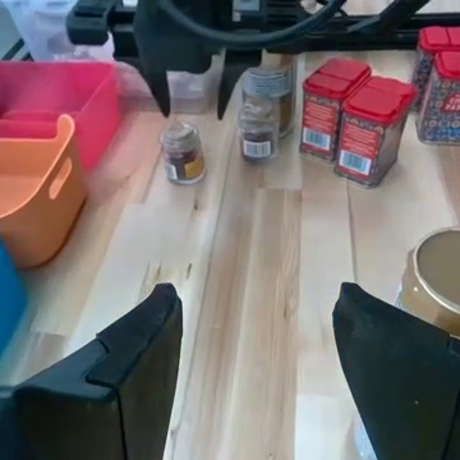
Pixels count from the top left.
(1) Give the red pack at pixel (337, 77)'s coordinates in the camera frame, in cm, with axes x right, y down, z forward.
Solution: (11.6, -15.2, 40.0)
